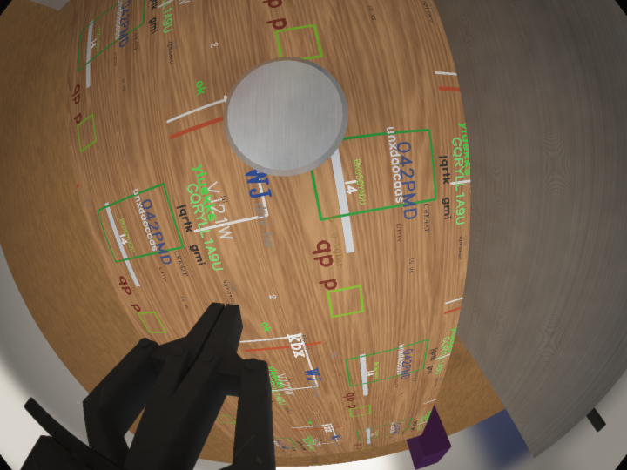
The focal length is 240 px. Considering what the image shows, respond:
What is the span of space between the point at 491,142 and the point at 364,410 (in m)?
0.728

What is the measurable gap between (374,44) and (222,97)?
0.171 m

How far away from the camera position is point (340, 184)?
24.4cm

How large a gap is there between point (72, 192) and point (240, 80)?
6.642ft

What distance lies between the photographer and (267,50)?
192 millimetres

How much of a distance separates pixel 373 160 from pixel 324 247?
11.0 cm

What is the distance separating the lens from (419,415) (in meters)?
0.430

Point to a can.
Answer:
[286,117]

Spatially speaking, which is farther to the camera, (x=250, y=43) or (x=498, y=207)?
(x=498, y=207)

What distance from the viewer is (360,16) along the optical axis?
0.178m

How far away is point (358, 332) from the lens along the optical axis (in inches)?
12.30

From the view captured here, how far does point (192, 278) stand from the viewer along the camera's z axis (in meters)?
0.277

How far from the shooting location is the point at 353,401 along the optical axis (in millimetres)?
380

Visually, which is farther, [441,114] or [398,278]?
[398,278]

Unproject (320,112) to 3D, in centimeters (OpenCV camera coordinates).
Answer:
(0.4, -6.8, 12.1)

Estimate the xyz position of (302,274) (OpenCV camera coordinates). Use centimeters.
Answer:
(-1.3, 4.7, 27.8)

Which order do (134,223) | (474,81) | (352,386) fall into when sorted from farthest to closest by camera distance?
(474,81) → (352,386) → (134,223)

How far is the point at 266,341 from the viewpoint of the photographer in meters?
0.315
